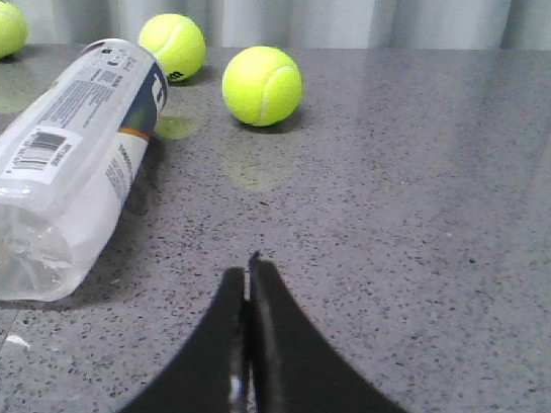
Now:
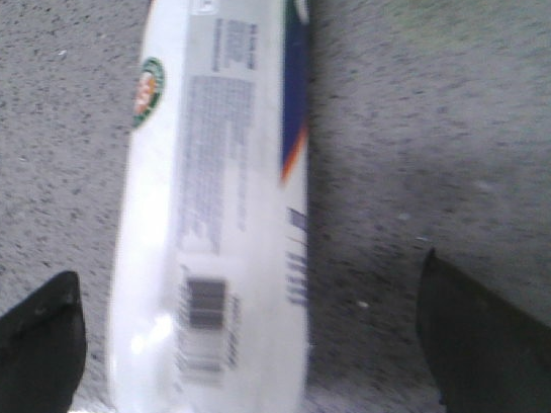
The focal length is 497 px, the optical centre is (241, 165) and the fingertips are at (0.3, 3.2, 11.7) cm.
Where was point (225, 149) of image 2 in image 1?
[85, 101]
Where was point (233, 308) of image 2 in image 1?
[65, 146]
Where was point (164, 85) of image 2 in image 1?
[56, 85]
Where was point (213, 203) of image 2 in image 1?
[68, 114]
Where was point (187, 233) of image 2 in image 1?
[46, 119]
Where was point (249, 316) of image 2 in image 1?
[76, 152]
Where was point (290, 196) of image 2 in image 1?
[124, 142]
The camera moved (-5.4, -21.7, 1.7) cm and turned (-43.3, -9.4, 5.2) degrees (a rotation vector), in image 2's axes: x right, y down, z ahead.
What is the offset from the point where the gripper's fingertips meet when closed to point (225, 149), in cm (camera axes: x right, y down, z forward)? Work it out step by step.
Same point in image 1: (85, 101)
Lens distortion: small
With the camera's turn undone = (85, 101) rotated by (43.3, 9.4, -5.2) degrees = (88, -397)
Disparity in y = -397 - 149 = -546 px
Pixels from centre = -397 - 165 = -562 px
Depth = (focal length × move down - pixels from centre × move ahead) / disparity = (497 × (-21.7) - (-562) × 1.7) / (-546) = (-10784.9 - (-955.4)) / (-546) = -9829.5 / (-546) = 18.0 cm
Right of the camera = (x - centre x) × depth / focal length = (225 - 241) × 18.0 / 497 = -0.6 cm
Down from the camera = (y - centre y) × depth / focal length = (149 - 165) × 18.0 / 497 = -0.6 cm
Offset = (right, down, depth) - fingertips = (-0.6, -0.6, 18.0) - (0.3, 3.2, 11.7) = (-0.9, -3.8, 6.3) cm
Would the fingertips close on that exact spot? no
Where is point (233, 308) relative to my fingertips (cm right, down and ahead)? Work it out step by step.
Same point in image 1: (65, 146)
Lens distortion: small
With the camera's turn undone = (65, 146) rotated by (43.3, 9.4, -5.2) degrees = (84, -302)
Disparity in y = -302 - 308 = -610 px
Pixels from centre = -302 - 165 = -467 px
Depth = (focal length × move down - pixels from centre × move ahead) / disparity = (497 × (-21.7) - (-467) × 1.7) / (-610) = (-10784.9 - (-793.9)) / (-610) = -9991 / (-610) = 16.4 cm
Right of the camera = (x - centre x) × depth / focal length = (233 - 241) × 16.4 / 497 = -0.3 cm
Down from the camera = (y - centre y) × depth / focal length = (308 - 165) × 16.4 / 497 = 4.7 cm
Offset = (right, down, depth) - fingertips = (-0.3, 4.7, 16.4) - (0.3, 3.2, 11.7) = (-0.6, 1.5, 4.7) cm
Would the fingertips close on that exact spot? no
